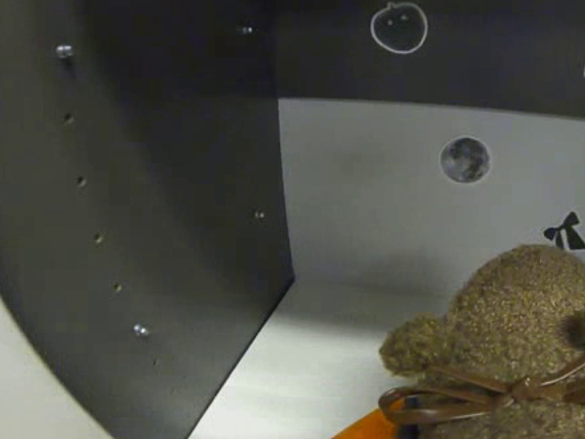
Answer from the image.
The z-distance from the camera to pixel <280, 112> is 34.7 centimetres.
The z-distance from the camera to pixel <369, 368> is 31.3 centimetres.
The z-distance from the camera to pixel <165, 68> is 21.5 centimetres.
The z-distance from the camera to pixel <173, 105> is 23.0 centimetres.
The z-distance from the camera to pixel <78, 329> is 17.7 centimetres.
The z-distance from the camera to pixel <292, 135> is 35.4 centimetres.
